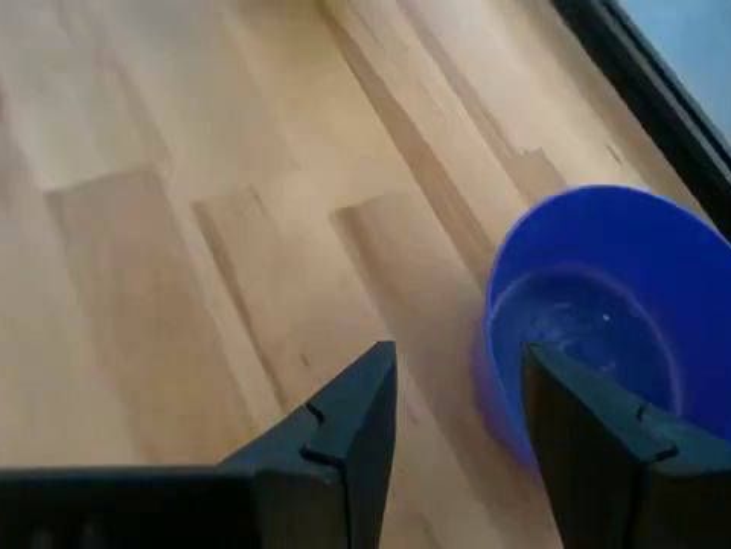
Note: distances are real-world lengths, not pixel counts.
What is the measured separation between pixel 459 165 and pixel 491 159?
0.018 metres

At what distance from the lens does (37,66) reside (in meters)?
0.208

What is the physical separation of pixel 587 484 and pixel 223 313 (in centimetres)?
14.1

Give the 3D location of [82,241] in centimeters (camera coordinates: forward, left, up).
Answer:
(18.4, 9.8, 1.1)

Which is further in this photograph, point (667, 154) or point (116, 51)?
point (667, 154)

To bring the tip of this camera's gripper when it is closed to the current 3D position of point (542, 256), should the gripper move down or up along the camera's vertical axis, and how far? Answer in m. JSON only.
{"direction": "up", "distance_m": 0.027}

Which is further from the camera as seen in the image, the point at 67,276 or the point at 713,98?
the point at 713,98

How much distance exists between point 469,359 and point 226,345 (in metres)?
0.091

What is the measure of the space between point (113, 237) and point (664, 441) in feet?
0.601

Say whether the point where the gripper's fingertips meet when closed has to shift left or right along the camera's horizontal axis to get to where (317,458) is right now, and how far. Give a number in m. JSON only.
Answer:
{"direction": "left", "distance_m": 0.027}

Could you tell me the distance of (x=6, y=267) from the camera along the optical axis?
176mm

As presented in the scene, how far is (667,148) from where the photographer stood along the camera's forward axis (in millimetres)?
253

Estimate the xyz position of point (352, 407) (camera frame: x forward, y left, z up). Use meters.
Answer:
(0.073, 0.002, -0.020)

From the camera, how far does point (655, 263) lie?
19.4cm

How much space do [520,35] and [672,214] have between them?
148mm

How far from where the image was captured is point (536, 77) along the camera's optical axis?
0.262 metres

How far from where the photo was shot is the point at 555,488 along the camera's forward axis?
82 millimetres

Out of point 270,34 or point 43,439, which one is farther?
point 270,34

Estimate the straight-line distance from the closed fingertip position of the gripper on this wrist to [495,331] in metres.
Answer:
0.094

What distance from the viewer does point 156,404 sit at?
0.167 metres

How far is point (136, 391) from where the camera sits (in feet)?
0.549

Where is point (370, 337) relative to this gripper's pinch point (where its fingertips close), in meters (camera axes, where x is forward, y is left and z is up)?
(0.081, 0.019, -0.004)

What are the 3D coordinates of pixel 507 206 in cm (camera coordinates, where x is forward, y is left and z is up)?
(22.5, -6.6, 3.1)

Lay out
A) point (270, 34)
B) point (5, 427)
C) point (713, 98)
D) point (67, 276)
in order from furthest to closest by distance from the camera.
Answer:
point (713, 98), point (270, 34), point (67, 276), point (5, 427)

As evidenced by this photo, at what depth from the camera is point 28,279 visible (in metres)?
0.175

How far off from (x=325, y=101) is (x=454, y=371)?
13.3 cm

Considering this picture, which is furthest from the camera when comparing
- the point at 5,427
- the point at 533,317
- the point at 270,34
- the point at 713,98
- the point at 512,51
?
the point at 713,98
